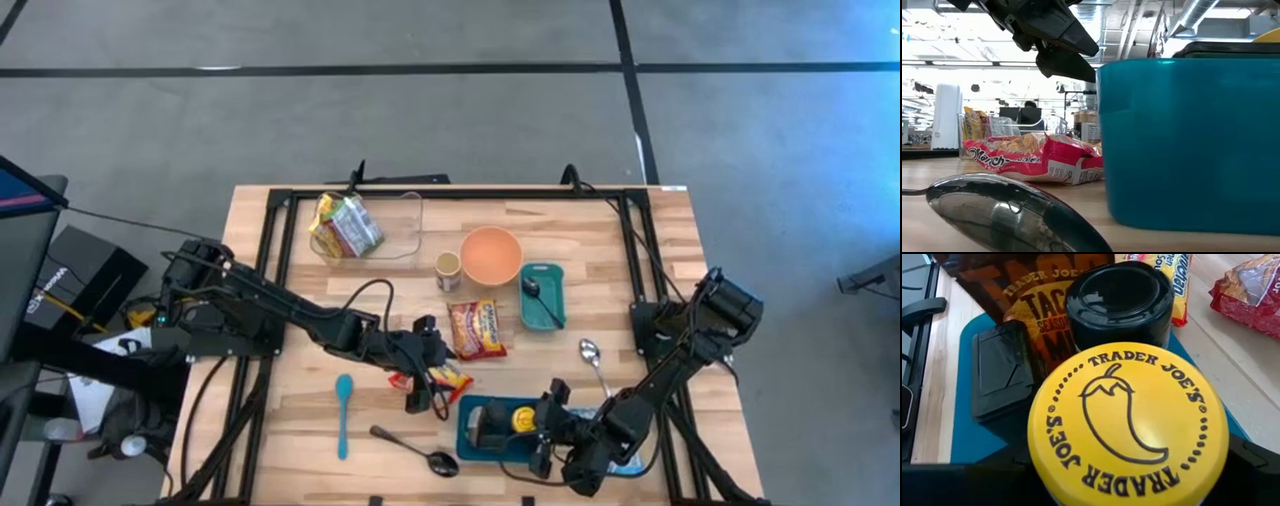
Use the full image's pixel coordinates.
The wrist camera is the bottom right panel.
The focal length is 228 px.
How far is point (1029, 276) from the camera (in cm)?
11.0
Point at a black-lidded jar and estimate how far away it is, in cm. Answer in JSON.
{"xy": [1120, 297], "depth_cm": 8.7}
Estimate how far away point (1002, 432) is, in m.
0.108
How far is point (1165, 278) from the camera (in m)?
0.088
